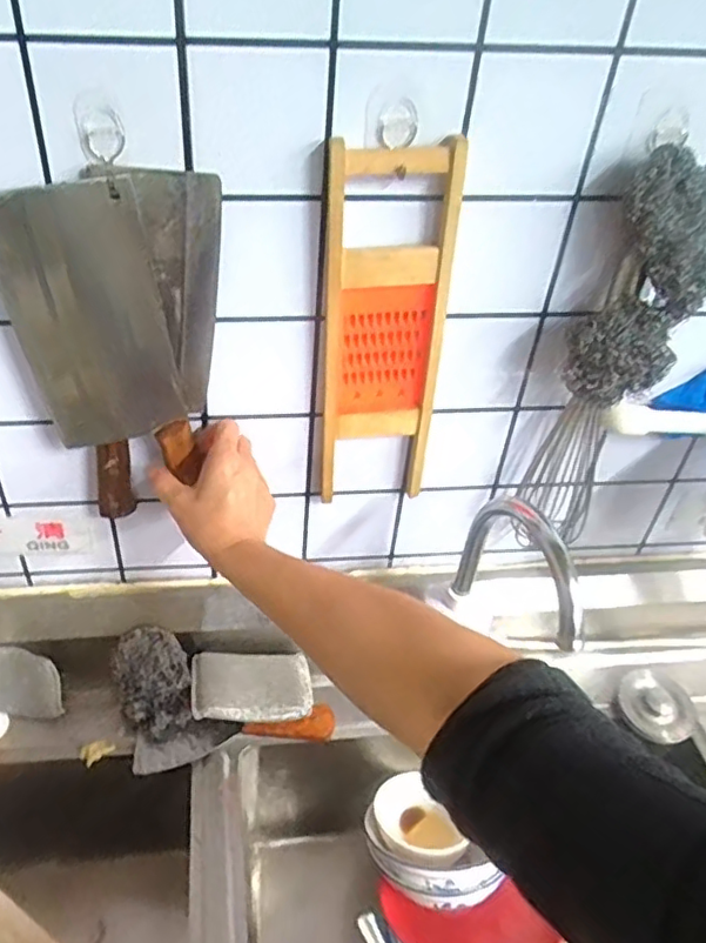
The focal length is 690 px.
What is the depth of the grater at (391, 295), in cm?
59.4
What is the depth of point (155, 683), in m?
0.695
